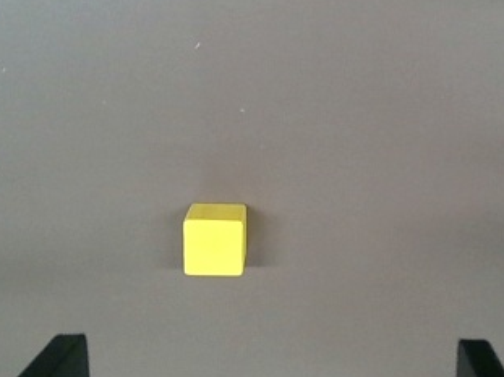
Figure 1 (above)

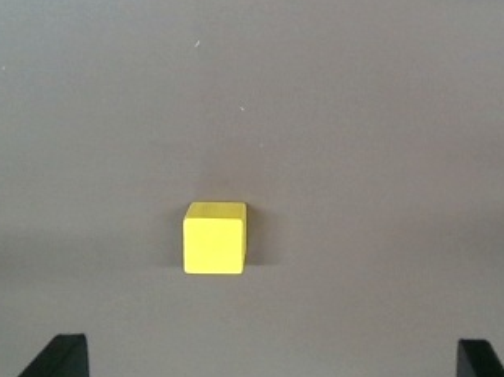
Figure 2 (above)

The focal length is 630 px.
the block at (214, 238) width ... 55 millimetres
